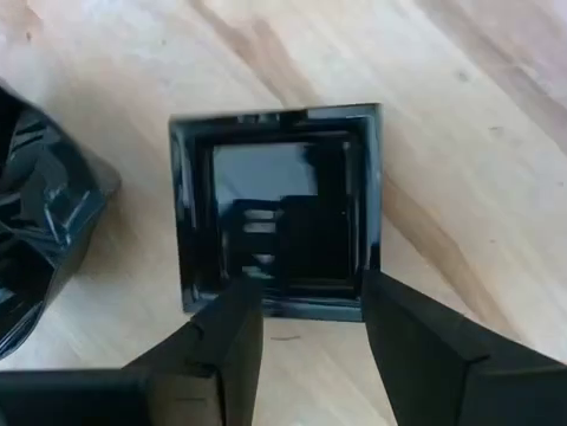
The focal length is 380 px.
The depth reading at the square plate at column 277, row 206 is 11.5 cm.
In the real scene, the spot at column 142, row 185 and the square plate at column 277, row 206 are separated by 5.7 cm, point to point.
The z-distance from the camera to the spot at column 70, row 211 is 10.9 cm.
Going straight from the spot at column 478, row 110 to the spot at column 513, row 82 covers 1.1 cm.
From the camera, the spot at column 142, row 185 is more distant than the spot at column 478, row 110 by 3.4 cm.
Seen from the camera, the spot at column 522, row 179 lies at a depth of 10.6 cm.
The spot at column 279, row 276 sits 11.9 cm from the camera.
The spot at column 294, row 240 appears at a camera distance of 11.6 cm.
